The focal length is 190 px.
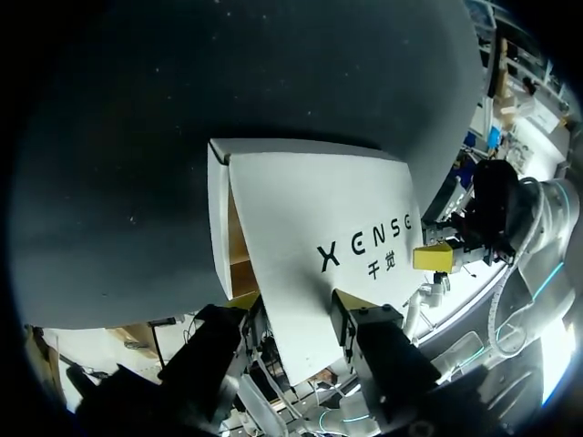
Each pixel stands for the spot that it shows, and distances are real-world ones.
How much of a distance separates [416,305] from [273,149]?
4.782 feet

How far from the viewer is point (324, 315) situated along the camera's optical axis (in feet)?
0.380

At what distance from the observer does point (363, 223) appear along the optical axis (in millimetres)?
135

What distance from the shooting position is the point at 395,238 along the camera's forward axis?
0.531ft

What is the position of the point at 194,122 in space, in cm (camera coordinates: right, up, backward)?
(-6.5, 6.3, -9.3)

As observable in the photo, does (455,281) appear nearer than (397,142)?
No

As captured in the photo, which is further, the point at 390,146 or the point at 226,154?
the point at 390,146

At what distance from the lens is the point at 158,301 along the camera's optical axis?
167 millimetres

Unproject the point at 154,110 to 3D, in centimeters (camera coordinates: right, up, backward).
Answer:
(-8.4, 6.6, -7.2)

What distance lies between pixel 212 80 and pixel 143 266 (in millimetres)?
162

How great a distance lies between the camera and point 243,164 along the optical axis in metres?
0.088

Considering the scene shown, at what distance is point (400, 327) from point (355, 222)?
78 millimetres

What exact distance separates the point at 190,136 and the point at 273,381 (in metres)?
1.226

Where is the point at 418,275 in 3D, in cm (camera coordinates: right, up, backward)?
(14.4, -6.1, -19.5)

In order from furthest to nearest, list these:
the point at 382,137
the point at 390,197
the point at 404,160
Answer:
the point at 404,160
the point at 382,137
the point at 390,197

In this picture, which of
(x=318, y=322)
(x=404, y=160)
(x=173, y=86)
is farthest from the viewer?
(x=404, y=160)

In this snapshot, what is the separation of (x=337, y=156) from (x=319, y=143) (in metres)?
0.031

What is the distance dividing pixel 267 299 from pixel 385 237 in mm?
110

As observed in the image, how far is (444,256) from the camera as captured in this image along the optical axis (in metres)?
0.136

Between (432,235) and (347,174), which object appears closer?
(347,174)

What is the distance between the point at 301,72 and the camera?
0.342ft

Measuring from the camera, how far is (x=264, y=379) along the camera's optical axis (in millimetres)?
861

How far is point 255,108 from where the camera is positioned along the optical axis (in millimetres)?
109
